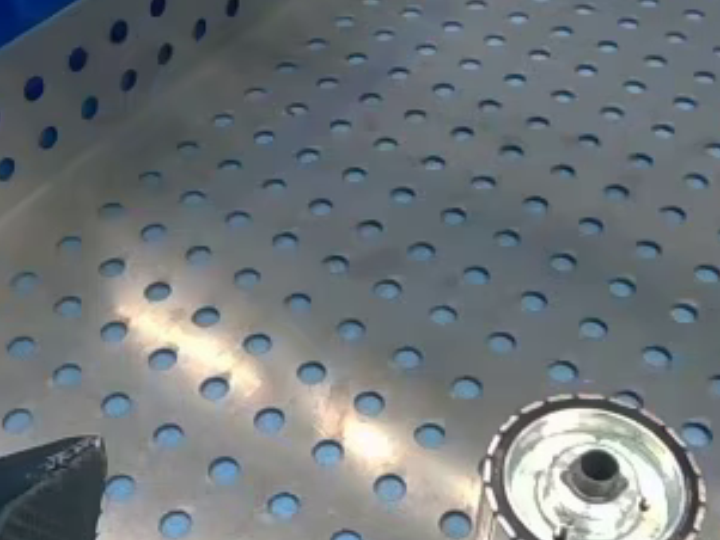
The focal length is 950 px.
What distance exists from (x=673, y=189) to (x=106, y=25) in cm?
16.9

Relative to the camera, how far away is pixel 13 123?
257mm

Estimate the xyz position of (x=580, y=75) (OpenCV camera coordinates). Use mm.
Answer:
(71, -63, 319)

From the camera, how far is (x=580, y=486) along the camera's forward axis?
171 mm

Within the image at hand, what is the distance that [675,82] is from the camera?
1.037ft

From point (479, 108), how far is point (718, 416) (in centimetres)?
12.8

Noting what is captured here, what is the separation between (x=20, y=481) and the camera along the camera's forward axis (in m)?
0.08

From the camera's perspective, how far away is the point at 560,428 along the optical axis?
0.18 metres

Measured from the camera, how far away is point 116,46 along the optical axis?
28.2 cm

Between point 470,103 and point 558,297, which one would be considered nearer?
point 558,297

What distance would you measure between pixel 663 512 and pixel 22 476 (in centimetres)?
12.6

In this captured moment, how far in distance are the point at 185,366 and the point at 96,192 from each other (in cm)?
7.4

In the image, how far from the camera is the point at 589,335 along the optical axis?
0.791 ft

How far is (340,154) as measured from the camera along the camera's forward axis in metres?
0.29

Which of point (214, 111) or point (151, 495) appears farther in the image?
point (214, 111)

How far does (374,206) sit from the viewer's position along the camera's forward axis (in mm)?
272

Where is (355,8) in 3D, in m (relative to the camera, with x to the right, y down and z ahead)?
(-0.002, -0.093, 0.348)

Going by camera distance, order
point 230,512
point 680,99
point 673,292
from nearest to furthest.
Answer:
point 230,512 < point 673,292 < point 680,99

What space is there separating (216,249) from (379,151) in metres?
0.06

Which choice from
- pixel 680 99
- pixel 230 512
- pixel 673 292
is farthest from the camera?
pixel 680 99

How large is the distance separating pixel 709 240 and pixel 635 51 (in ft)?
0.30

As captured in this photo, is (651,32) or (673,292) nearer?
(673,292)

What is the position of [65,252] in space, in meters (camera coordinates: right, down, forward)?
(-0.081, -0.005, 0.259)
